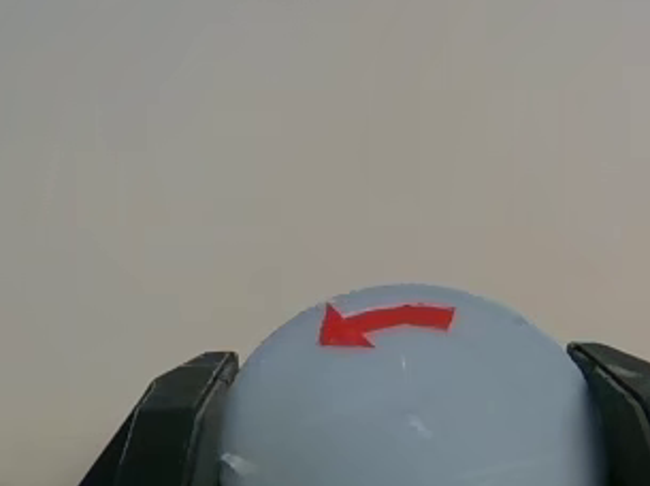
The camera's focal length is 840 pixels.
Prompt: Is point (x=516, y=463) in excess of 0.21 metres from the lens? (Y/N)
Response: N

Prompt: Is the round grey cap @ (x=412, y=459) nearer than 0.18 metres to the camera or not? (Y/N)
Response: Y

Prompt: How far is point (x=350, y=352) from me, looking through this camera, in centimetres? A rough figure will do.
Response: It's roughly 11 centimetres from the lens.

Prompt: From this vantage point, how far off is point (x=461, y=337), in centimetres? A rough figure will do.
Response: The camera is 12 centimetres from point (x=461, y=337).

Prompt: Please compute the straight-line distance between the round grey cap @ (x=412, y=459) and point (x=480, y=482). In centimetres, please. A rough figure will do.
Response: Roughly 1 centimetre.

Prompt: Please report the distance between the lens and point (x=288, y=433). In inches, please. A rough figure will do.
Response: It's 4 inches away.

